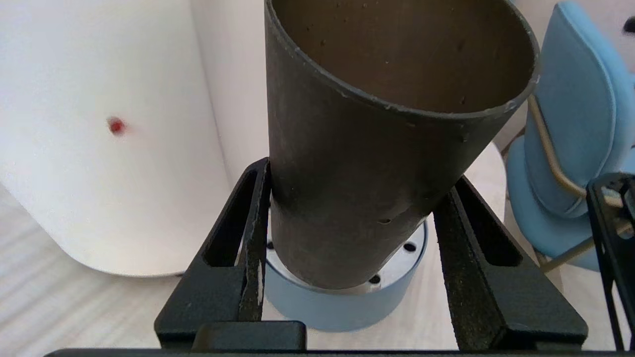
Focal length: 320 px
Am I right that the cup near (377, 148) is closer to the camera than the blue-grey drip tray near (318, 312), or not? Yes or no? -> Yes.
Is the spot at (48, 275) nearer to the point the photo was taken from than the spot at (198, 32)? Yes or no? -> No.
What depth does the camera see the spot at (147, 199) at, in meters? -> The spot at (147, 199) sits about 0.190 m away.
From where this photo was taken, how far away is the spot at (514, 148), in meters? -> About 0.914 m from the camera.
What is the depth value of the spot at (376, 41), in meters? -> I'd say 0.132 m.
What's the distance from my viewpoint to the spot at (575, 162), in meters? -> About 0.580 m from the camera.
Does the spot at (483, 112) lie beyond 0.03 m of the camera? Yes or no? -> Yes.
